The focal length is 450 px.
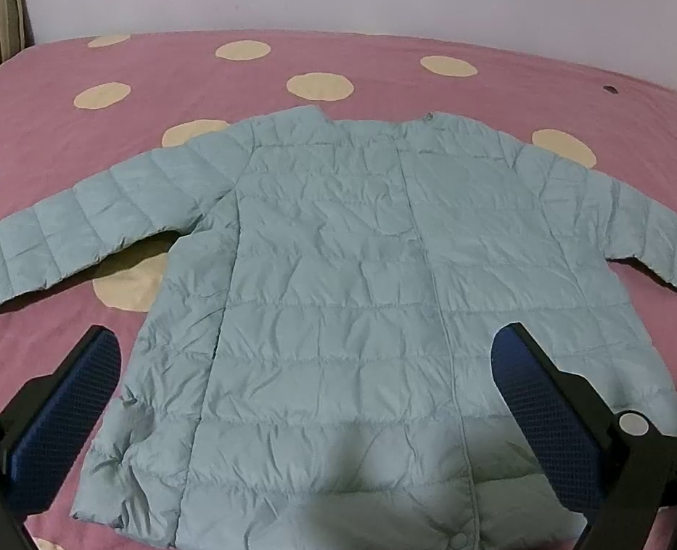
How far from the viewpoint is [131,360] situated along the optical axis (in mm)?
304

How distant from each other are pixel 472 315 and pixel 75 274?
36.2cm

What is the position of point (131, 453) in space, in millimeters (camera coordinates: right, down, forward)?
(-133, 124, 258)

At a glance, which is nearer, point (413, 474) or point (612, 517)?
point (612, 517)

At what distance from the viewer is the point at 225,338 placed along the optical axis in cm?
32.9

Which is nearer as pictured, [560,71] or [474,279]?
[474,279]

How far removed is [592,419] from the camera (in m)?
0.074

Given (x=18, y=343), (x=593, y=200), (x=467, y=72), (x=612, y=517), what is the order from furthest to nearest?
(x=467, y=72)
(x=593, y=200)
(x=18, y=343)
(x=612, y=517)

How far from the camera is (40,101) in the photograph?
0.635m

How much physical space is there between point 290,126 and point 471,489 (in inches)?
18.05

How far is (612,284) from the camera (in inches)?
15.94

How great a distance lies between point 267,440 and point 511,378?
0.703 ft

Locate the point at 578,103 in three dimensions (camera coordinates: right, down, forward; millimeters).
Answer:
(464, -306, 715)

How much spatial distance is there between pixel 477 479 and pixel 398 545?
0.069 m

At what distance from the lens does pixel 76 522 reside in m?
0.229

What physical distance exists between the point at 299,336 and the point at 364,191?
0.637 ft

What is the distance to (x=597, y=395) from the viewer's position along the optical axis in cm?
8.0

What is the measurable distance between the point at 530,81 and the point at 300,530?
830 mm

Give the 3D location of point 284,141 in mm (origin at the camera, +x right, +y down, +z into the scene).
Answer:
(-64, -160, 519)

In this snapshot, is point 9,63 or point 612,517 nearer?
point 612,517

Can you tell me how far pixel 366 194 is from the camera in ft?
1.512

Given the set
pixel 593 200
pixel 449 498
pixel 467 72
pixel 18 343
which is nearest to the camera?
pixel 449 498

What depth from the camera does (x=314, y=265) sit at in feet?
1.266
